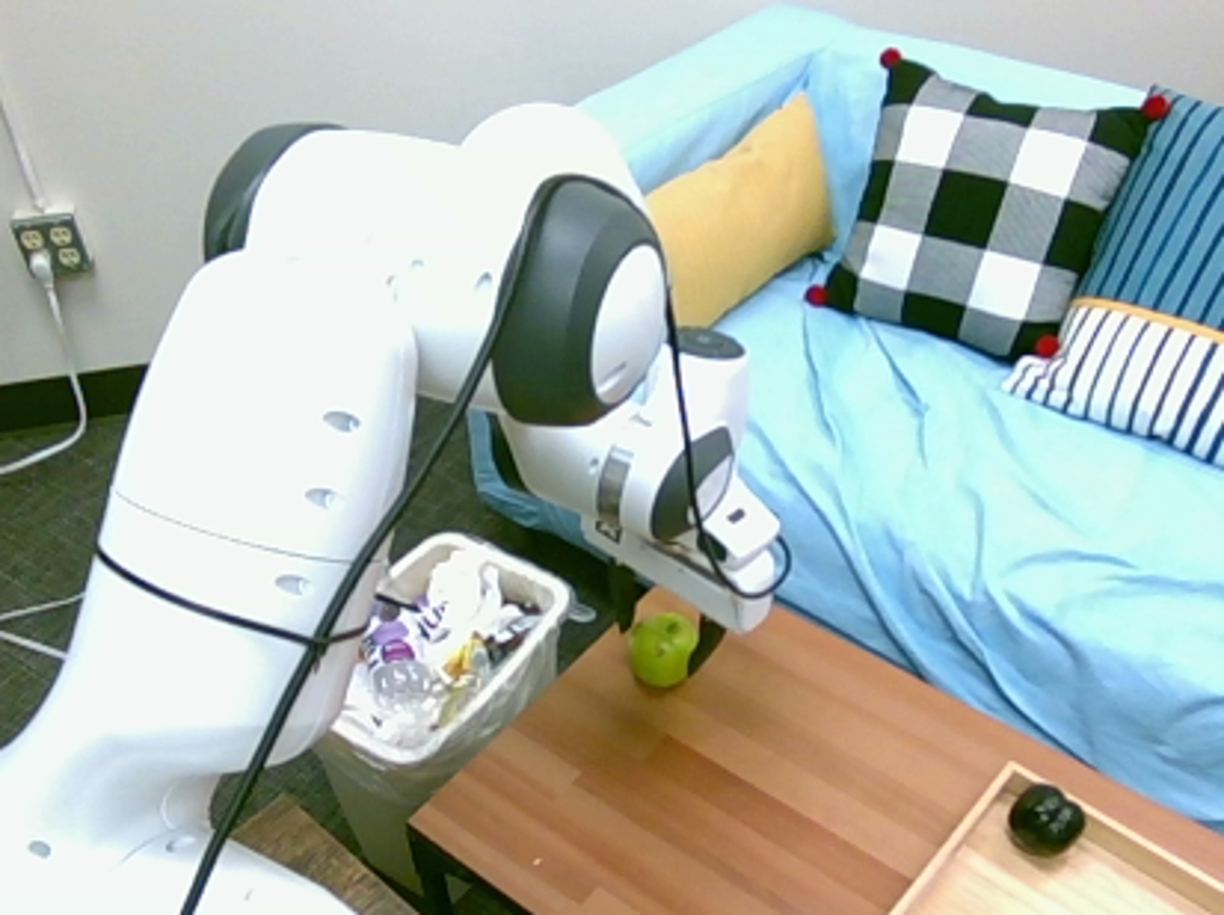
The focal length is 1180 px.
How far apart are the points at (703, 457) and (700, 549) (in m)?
0.134
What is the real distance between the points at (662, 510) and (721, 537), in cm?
12.2
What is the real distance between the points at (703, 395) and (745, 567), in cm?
17.1
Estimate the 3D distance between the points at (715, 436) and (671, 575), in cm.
19.8
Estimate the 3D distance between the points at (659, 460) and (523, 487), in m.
0.121
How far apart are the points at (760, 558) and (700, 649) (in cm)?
12.8
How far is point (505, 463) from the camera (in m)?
0.925
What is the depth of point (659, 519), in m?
0.891
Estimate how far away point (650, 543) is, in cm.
107.7
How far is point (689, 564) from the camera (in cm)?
105.6
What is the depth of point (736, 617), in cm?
104.1
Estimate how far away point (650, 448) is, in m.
0.883
